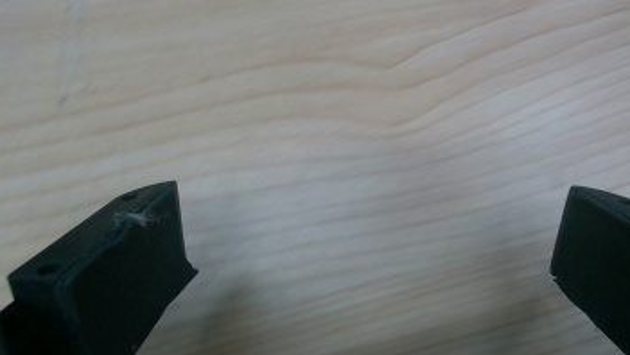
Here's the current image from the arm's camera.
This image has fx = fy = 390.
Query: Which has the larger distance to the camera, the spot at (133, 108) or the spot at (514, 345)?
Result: My answer is the spot at (133, 108).
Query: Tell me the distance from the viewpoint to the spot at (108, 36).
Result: Roughly 161 mm.
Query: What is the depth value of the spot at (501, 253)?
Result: Approximately 103 mm.
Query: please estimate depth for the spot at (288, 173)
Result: It's 122 mm away.
